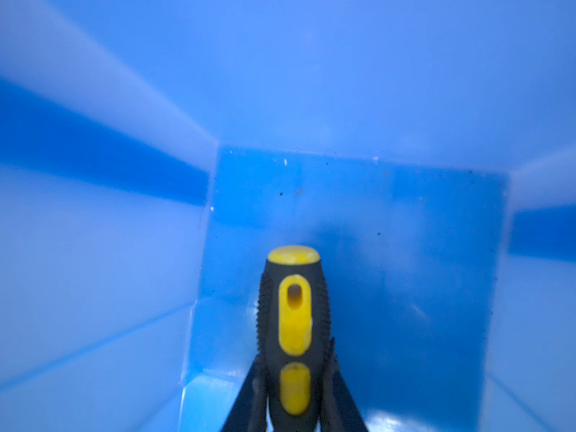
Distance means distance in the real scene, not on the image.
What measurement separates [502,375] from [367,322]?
0.048 m

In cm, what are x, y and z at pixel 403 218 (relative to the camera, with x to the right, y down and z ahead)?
(4.9, 0.1, 10.1)

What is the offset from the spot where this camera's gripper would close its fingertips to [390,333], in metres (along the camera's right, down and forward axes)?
(0.042, -0.007, 0.008)

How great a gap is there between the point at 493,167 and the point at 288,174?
0.081m

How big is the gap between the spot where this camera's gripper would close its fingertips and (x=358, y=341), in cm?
3.1

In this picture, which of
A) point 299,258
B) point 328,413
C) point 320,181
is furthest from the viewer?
point 320,181

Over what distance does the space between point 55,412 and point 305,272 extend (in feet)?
0.250

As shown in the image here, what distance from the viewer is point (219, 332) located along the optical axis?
0.117 meters

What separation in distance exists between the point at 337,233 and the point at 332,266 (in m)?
0.014

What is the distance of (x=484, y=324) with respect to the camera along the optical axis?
0.303 ft

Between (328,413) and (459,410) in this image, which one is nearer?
(328,413)

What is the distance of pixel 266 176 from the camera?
115 millimetres

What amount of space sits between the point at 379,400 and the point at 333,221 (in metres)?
0.074

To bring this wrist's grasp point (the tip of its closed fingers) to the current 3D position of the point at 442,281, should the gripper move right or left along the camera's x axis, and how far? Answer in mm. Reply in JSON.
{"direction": "right", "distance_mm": 62}

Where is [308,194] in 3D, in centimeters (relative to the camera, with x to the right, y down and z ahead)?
(1.0, -0.9, 11.0)

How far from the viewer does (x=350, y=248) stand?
0.105m

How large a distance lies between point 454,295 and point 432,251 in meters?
0.018

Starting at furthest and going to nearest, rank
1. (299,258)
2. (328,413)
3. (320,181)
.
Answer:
(320,181) → (299,258) → (328,413)

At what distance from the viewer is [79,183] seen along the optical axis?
6.4 cm

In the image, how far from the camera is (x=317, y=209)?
109 millimetres

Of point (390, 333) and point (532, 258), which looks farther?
point (390, 333)

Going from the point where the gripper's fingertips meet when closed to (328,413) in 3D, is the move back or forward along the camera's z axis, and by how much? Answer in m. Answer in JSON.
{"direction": "back", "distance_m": 0.028}

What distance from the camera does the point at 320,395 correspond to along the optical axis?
78 millimetres

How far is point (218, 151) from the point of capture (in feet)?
0.396

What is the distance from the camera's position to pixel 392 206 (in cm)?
10.2

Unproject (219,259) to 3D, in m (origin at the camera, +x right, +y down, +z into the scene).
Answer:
(-0.033, 0.020, 0.119)
